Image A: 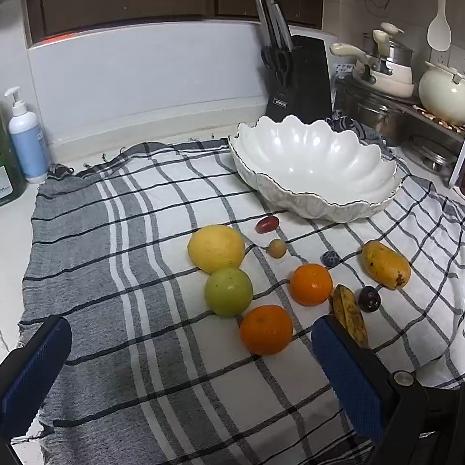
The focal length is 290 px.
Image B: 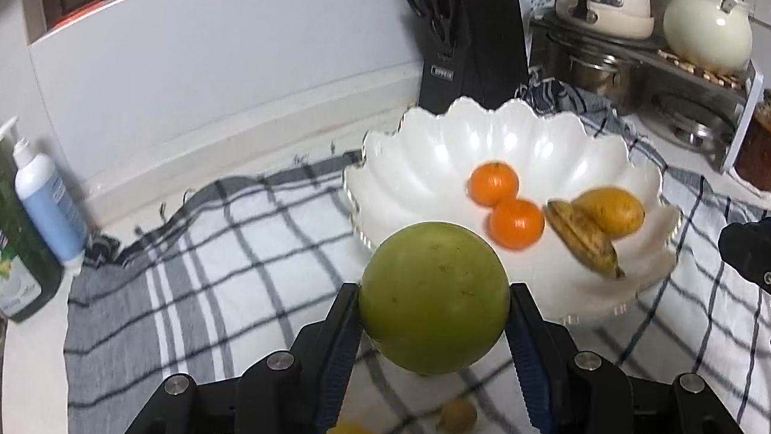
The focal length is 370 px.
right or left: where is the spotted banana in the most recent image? right
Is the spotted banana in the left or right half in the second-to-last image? right
